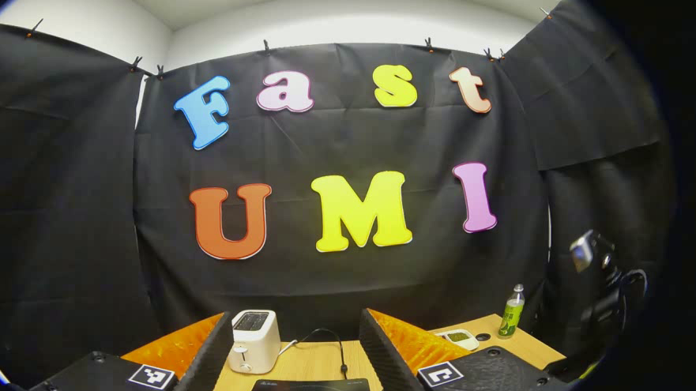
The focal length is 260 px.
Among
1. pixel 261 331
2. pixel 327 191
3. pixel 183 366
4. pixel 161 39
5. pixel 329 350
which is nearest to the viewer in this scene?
pixel 183 366

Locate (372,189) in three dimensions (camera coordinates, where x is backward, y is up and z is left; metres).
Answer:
(-0.896, 0.026, -0.088)

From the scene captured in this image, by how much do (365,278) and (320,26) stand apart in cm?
153.1

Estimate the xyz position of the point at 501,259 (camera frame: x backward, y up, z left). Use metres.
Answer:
(-0.881, -0.282, -0.651)

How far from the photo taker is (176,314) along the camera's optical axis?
720 millimetres

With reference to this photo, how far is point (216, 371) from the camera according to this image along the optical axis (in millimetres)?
84

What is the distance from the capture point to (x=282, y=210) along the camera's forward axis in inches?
33.35

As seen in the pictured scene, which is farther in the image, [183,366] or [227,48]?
[227,48]

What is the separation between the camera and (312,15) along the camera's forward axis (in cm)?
120.6

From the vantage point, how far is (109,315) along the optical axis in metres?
0.468

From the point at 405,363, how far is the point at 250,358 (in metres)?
0.591

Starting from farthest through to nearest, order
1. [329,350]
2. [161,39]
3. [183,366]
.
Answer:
1. [161,39]
2. [329,350]
3. [183,366]

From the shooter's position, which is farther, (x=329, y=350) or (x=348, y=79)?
(x=348, y=79)

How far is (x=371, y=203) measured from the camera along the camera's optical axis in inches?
34.95

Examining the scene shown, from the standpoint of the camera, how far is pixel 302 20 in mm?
1205

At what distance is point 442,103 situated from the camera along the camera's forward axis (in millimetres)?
968

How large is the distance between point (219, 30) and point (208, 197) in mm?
1427

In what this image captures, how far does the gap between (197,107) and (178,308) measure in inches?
37.42

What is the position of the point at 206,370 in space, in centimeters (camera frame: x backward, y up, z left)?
(-7.3, -9.0, 5.8)

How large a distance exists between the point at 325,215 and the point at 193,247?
502 mm

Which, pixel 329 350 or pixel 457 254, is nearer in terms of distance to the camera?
pixel 329 350

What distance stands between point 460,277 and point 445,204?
12.83 inches

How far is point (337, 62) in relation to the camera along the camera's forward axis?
37.71 inches
